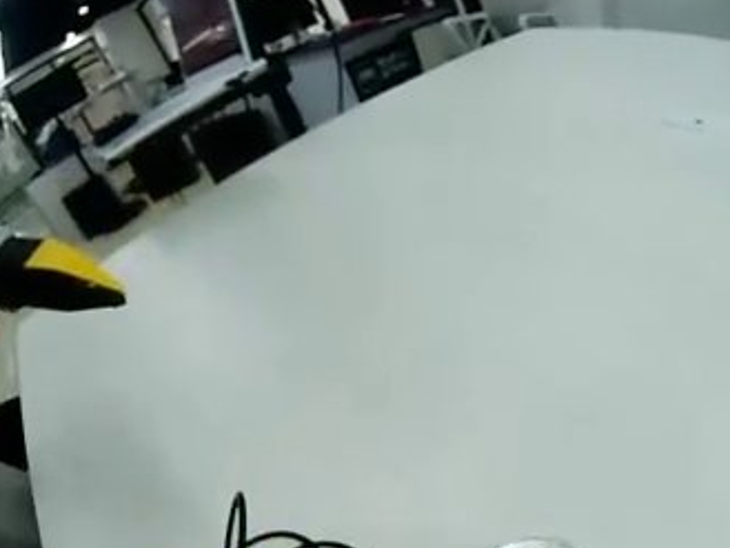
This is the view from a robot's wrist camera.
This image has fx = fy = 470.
Question: Guess how far the surface at (x=480, y=198) is from the lens. I need it in cm.
Answer: Roughly 33.8 centimetres from the viewpoint.

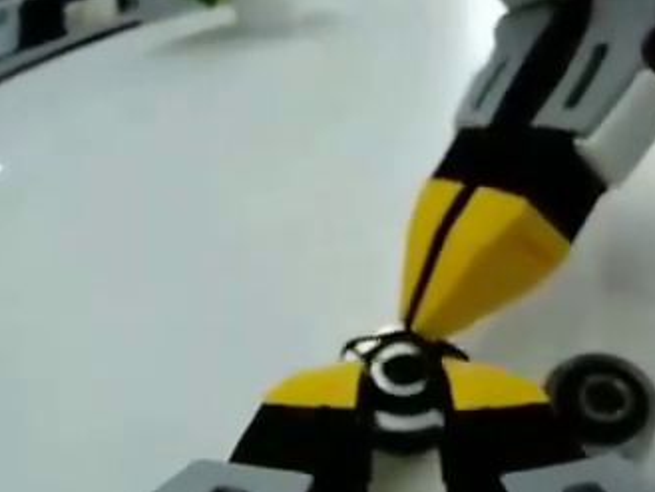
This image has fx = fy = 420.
Question: Guess how far the small metal wheel @ (x=403, y=391) is from the lens. I need it in cm.
Answer: Roughly 12.1 centimetres from the viewpoint.

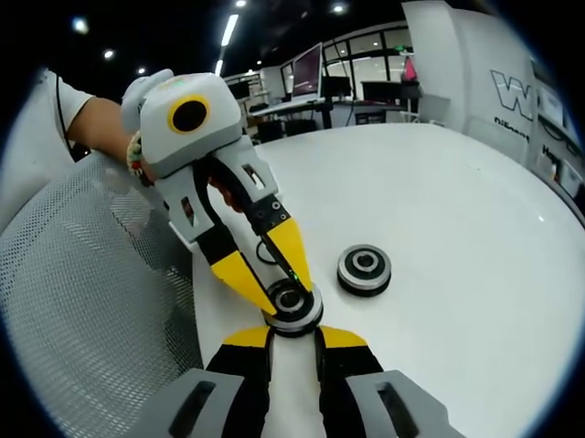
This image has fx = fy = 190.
Question: Guess how far the surface at (x=231, y=240) is from the lens. I need it in cm.
Answer: Roughly 11.5 centimetres from the viewpoint.

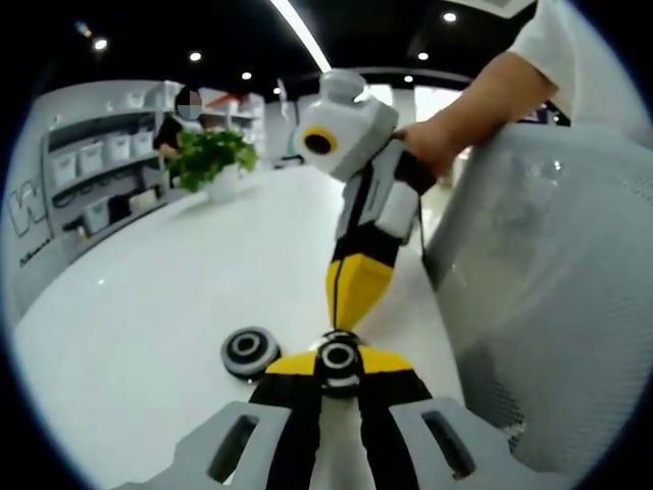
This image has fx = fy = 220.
Question: Guess how far the wheel @ (x=338, y=357) is from the lens. I need it in cm.
Answer: Roughly 12.3 centimetres from the viewpoint.

